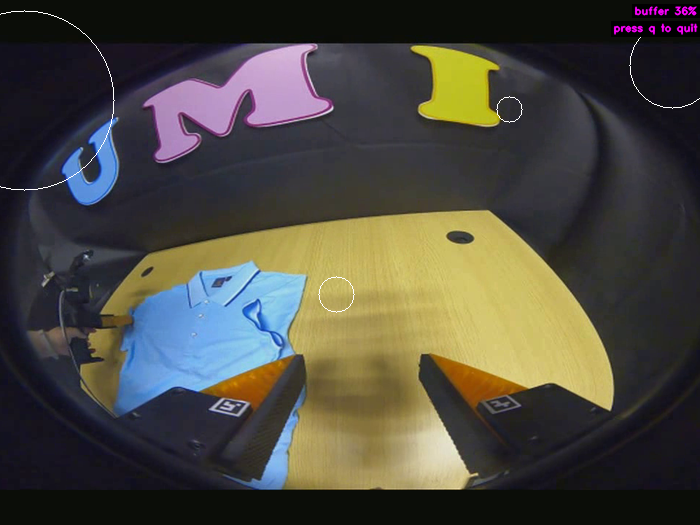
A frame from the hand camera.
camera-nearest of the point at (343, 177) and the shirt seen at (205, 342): shirt seen at (205, 342)
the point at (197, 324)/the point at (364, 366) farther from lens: point at (197, 324)
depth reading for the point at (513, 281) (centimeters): 30.2
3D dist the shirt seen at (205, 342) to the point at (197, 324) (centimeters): 5.2
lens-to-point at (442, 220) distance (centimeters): 48.9
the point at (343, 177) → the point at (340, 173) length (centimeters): 1.3
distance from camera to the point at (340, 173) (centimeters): 44.0
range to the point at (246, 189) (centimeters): 44.4
